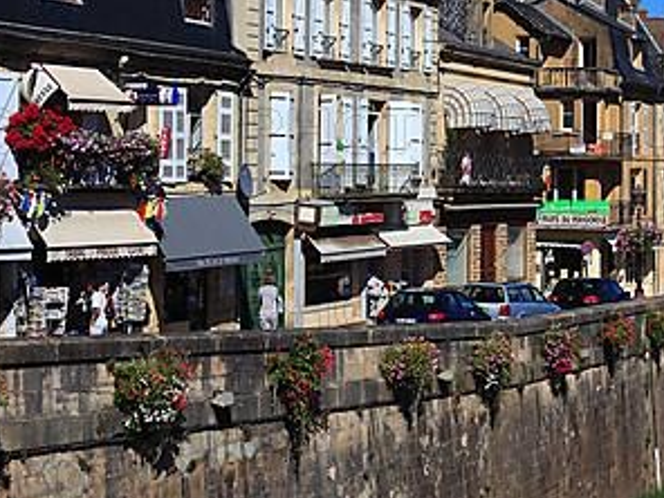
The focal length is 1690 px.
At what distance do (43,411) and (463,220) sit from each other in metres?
32.0

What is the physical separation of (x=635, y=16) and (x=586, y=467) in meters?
42.5

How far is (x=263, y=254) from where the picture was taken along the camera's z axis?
35.8 metres

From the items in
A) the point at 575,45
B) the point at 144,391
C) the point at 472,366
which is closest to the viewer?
the point at 144,391

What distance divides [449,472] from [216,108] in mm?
12211

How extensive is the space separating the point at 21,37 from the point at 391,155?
15108 mm

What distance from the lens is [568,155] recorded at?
5815 centimetres

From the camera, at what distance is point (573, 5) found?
61.1 m

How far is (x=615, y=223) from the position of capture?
5961 cm

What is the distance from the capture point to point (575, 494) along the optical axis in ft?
101

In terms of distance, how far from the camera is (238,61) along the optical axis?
3531cm

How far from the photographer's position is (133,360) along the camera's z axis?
57.8ft

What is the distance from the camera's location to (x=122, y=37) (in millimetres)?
31648

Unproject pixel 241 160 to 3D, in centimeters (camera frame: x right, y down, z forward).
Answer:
(-193, -189, 3619)

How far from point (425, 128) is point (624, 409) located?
12.5 metres

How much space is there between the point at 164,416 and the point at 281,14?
20.4 meters

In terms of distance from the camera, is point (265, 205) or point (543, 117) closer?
point (265, 205)

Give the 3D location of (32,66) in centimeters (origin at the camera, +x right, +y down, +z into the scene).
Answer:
(-516, -316, 2953)

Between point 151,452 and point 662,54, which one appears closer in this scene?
point 151,452

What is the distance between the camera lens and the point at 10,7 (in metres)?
29.2

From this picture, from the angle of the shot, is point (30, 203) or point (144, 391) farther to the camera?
point (30, 203)

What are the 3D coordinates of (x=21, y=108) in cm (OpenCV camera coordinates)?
(-530, -241, 2932)

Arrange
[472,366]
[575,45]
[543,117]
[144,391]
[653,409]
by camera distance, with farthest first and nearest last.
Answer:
1. [575,45]
2. [543,117]
3. [653,409]
4. [472,366]
5. [144,391]
